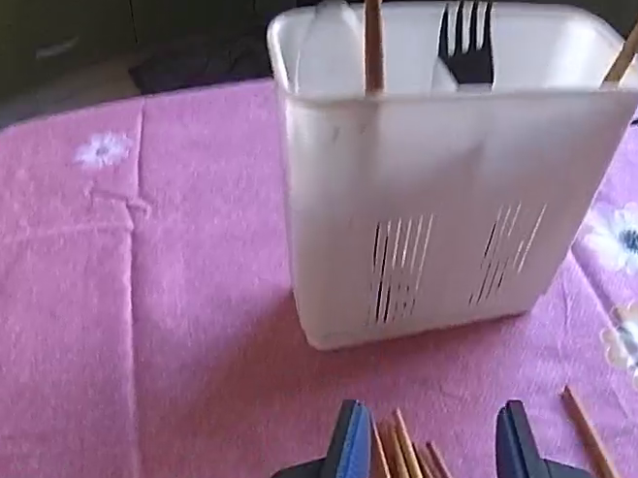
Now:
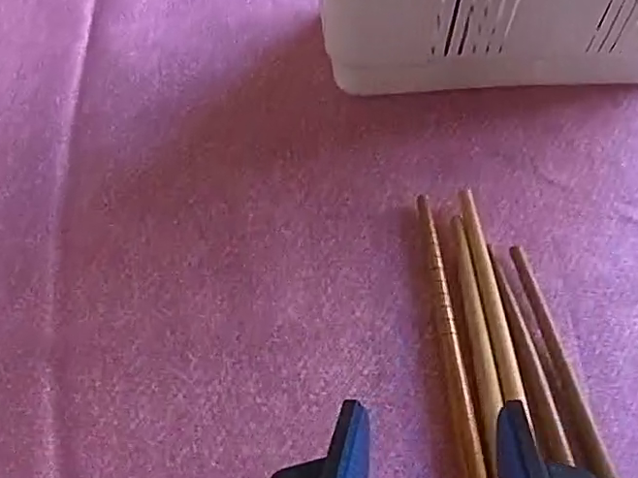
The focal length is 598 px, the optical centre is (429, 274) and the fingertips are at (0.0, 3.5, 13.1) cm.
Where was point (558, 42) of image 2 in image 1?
[448, 305]
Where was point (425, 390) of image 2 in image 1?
out of view
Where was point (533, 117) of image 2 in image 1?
[439, 352]
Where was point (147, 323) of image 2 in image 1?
out of view
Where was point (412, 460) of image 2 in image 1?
out of view
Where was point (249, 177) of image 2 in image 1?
[259, 409]
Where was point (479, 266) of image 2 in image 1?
[407, 456]
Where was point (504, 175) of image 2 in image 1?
[421, 395]
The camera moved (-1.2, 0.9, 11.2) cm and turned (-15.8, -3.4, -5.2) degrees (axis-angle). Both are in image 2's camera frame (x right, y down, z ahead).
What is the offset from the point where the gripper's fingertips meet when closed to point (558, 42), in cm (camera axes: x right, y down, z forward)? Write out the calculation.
Same point in image 1: (448, 305)
Lens distortion: too large to triangulate
Depth by eye ~ 17.9 cm
Right of the camera ~ 4.2 cm
Down from the camera ~ -7.5 cm
From the fingertips = (right, down, depth) - fingertips = (4.2, -7.5, 17.9) - (0.0, 3.5, 13.1) = (4.2, -11.0, 4.8) cm
Would the fingertips close on that exact spot? no
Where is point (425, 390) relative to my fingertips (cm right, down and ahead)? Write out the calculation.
Same point in image 1: out of view, so can't triangulate
Depth by eye ~ 15.8 cm
Right of the camera = (x - centre x) * depth / focal length = (425 - 429) * 15.8 / 598 = -0.1 cm
Down from the camera = (y - centre y) * depth / focal length = (390 - 274) * 15.8 / 598 = 3.1 cm
From the fingertips = (right, down, depth) - fingertips = (-0.1, 3.1, 15.8) - (0.0, 3.5, 13.1) = (-0.1, -0.4, 2.7) cm
Would the fingertips close on that exact spot? no
